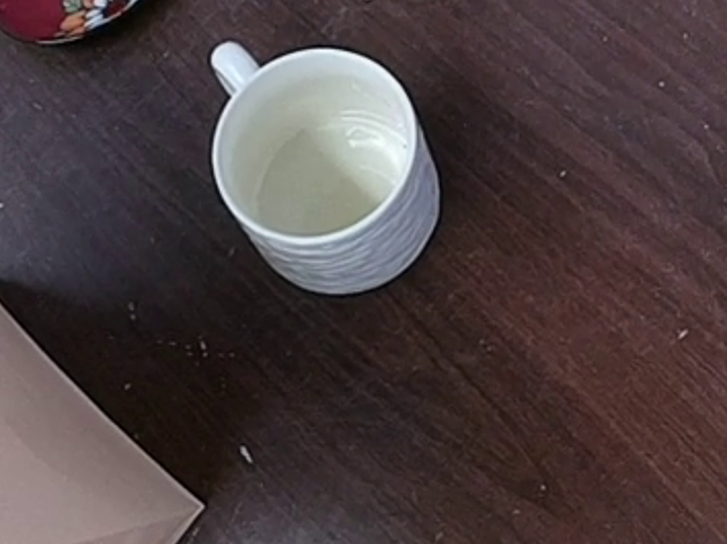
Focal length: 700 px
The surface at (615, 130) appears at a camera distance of 36.1 centimetres.
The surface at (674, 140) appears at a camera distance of 35.6 centimetres.
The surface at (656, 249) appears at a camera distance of 34.4 centimetres.
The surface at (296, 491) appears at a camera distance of 34.2 centimetres.
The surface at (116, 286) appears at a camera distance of 37.9 centimetres.
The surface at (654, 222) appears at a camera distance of 34.7 centimetres.
